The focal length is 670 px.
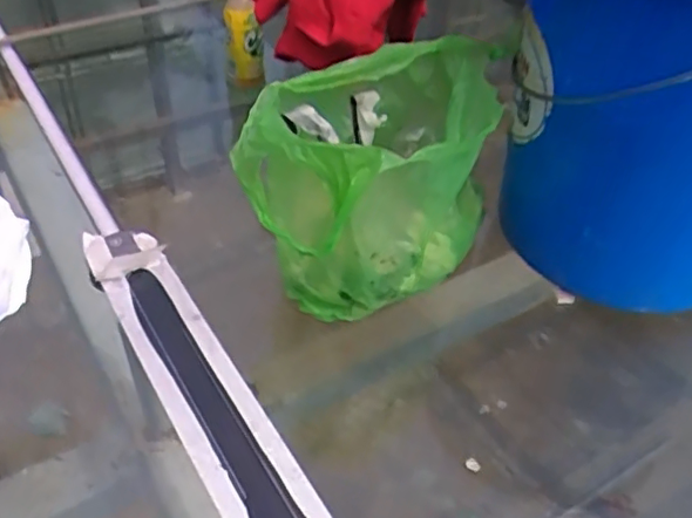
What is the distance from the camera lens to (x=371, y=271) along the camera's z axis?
61.1 cm

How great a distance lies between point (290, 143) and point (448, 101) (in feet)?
0.83

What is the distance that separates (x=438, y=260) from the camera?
66.5 centimetres

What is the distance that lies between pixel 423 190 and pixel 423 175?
0.052 feet

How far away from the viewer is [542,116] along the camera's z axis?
640mm

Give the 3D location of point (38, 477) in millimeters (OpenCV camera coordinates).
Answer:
(-506, 359, 1101)

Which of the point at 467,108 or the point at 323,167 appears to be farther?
the point at 467,108

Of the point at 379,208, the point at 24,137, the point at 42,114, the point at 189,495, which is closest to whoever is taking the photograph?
the point at 379,208

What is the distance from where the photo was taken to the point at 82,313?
1.12 metres

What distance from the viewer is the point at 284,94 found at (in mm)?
678

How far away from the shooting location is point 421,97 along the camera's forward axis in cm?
76.2

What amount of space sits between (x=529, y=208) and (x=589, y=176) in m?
0.11

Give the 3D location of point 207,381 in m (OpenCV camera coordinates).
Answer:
(-0.129, 0.114, 0.622)

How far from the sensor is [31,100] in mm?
1024

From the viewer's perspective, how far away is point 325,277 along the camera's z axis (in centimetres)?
65.2

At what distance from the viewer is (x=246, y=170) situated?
1.984 ft

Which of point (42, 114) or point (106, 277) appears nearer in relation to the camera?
point (106, 277)

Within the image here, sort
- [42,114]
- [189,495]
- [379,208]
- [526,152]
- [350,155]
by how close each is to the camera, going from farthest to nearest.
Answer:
[42,114] → [189,495] → [526,152] → [379,208] → [350,155]

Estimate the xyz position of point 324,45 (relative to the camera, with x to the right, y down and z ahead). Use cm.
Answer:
(-2.6, -25.4, 79.6)

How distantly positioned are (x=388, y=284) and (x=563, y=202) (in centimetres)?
20.2

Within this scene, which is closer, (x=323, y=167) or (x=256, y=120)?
(x=323, y=167)

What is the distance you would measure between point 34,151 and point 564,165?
1.42m

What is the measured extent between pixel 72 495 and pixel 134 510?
110mm
